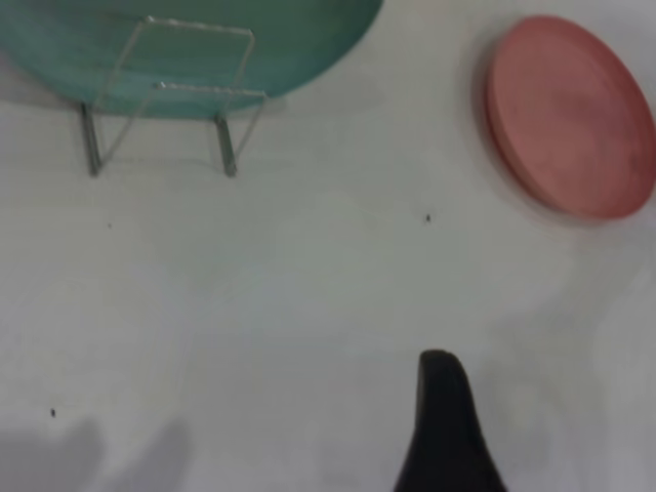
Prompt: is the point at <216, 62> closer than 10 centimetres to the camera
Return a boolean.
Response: false

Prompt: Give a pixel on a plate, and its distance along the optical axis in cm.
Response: <571, 113>, 41.8 centimetres

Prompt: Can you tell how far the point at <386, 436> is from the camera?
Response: 30.3 centimetres

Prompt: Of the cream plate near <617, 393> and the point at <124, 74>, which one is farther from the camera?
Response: cream plate not found

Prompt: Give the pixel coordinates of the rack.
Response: <227, 149>

